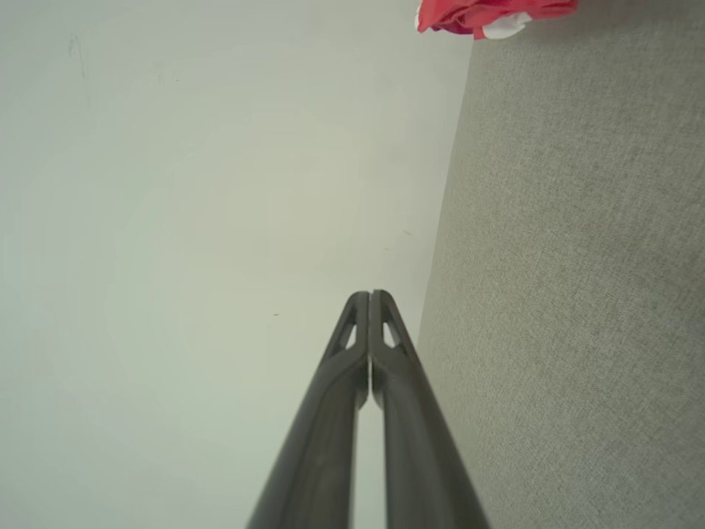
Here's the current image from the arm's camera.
In camera coordinates, the spot at x=677, y=441 has a depth of 12.4 centimeters.
From the viewpoint of this photo, the spot at x=675, y=275 is 13.2 centimeters away.
From the lens, the spot at x=308, y=195 is about 53.0 centimeters away.
